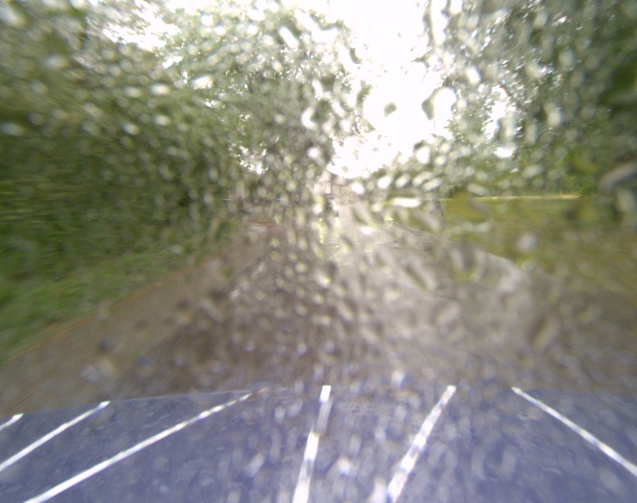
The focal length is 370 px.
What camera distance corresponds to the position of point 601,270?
7640mm

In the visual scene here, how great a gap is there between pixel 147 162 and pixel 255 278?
3.22 metres

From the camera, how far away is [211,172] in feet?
36.1

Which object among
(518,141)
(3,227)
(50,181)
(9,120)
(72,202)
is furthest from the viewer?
(518,141)

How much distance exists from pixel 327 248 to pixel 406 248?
257cm

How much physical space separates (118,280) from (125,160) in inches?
78.5

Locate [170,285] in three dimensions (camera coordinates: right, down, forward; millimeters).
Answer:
(-2694, 574, 6995)

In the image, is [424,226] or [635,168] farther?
[424,226]

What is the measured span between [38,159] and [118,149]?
169 cm

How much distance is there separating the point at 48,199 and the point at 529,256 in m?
10.5

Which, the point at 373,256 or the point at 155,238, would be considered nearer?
the point at 155,238

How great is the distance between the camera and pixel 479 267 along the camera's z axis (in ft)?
29.3

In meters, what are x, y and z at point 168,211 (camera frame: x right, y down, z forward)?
(-3.91, -1.08, 9.74)

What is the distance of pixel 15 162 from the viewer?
4221 mm

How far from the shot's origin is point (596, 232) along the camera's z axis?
972cm

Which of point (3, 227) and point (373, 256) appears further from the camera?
point (373, 256)

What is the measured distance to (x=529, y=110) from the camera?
12.2 meters

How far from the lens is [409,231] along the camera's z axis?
18.5 meters

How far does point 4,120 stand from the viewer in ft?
12.8

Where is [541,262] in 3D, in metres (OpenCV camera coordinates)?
(5.58, 0.24, 9.19)

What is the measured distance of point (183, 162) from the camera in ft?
31.6

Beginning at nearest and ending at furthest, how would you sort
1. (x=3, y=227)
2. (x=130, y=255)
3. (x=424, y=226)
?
(x=3, y=227), (x=130, y=255), (x=424, y=226)

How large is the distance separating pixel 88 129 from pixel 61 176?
28.5 inches
